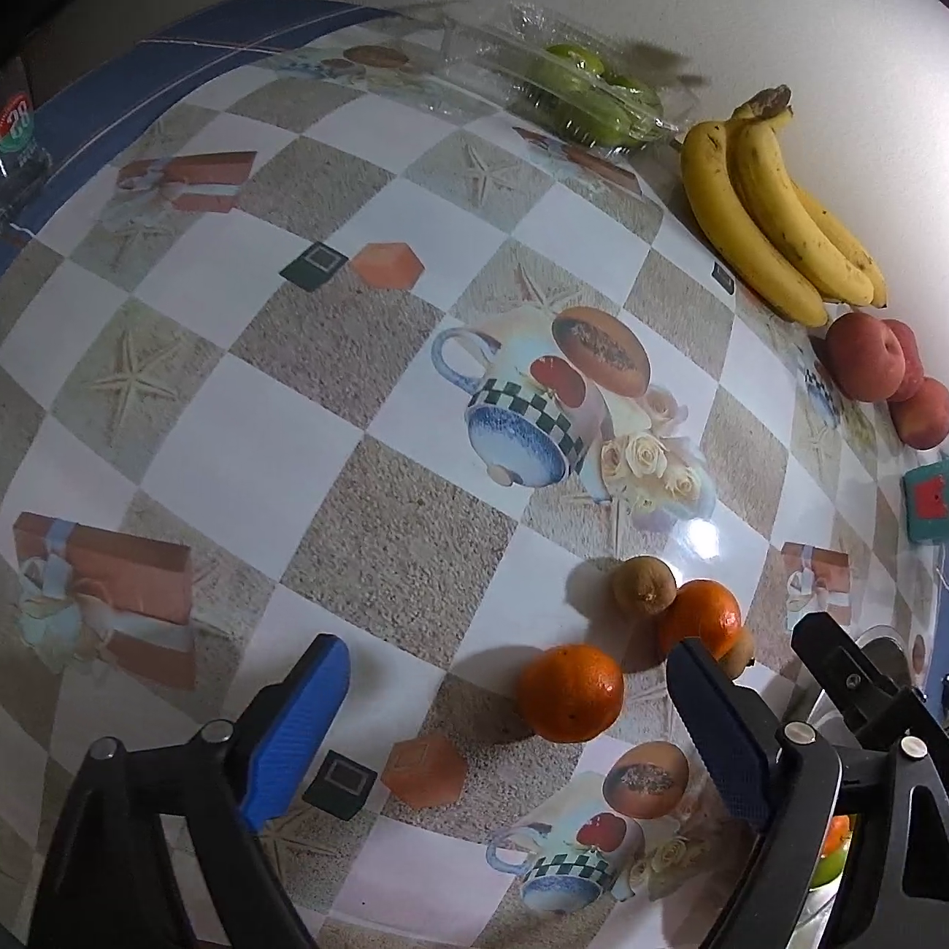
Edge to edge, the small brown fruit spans 2.5 cm.
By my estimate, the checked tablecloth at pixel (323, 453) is 14.8 cm from the camera.
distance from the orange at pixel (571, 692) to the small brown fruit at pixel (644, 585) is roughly 5.0 cm
